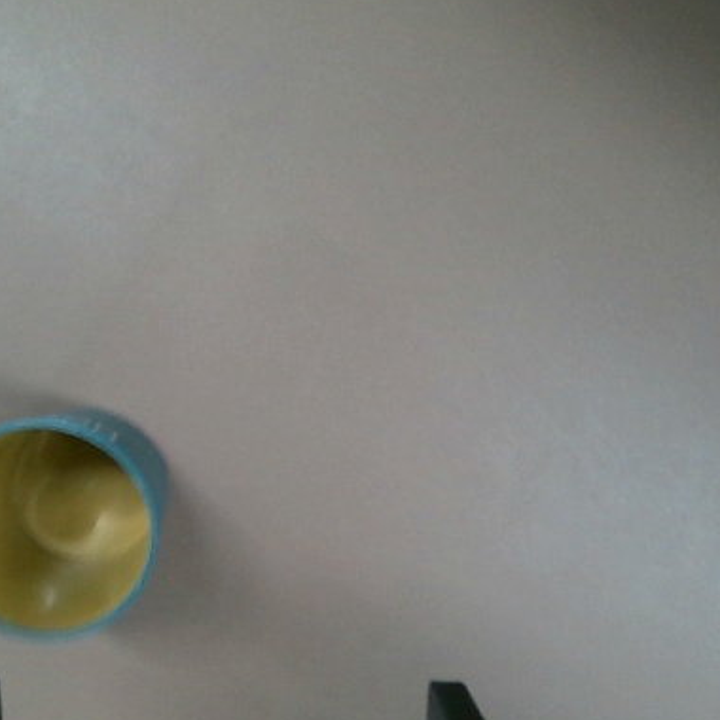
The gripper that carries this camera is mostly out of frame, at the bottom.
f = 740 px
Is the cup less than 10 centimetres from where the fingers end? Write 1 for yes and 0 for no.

0

